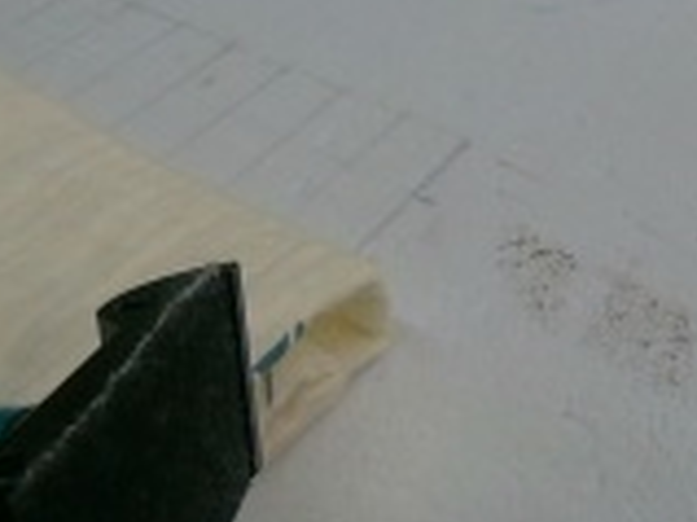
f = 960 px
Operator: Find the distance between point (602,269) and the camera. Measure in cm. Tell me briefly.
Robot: From the viewpoint of this photo, point (602,269) is 20.5 centimeters away.
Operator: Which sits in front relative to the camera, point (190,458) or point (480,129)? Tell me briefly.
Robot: The nearer to the camera, of point (190,458) and point (480,129), is point (190,458).
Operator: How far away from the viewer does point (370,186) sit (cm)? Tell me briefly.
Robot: The estimated depth of point (370,186) from the camera is 23.1 centimeters.
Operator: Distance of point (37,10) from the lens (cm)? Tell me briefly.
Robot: Looking through the camera, point (37,10) is about 29.8 centimeters away.
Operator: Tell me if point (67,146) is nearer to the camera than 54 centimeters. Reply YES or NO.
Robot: YES
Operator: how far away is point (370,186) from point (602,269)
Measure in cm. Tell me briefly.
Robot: Going straight from point (602,269) to point (370,186) covers 6.0 centimeters.
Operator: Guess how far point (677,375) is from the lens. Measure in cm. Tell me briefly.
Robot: Relative to the camera, point (677,375) sits at a depth of 18.4 centimeters.
